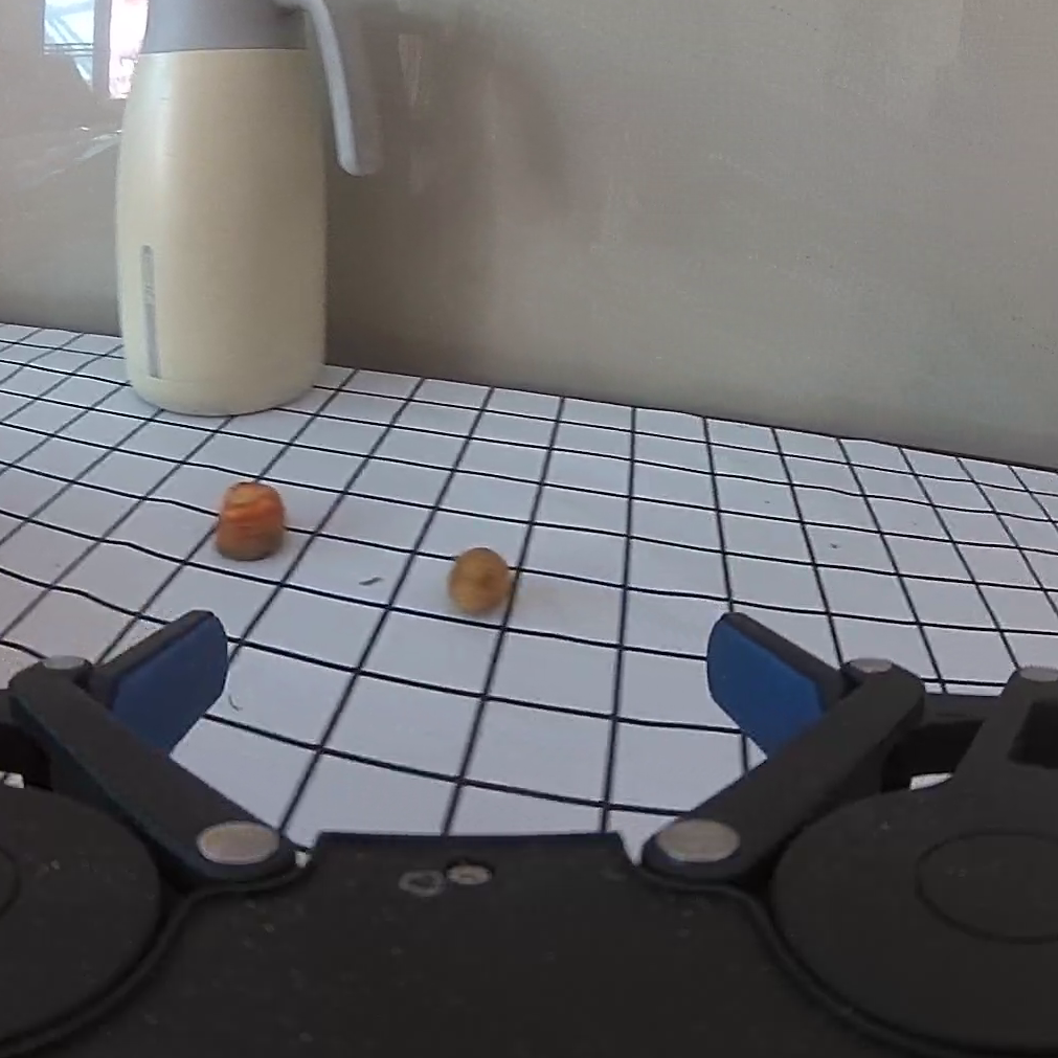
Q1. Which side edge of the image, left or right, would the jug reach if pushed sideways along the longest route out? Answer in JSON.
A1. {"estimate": "right"}

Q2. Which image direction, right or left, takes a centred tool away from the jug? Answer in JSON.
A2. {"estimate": "right"}

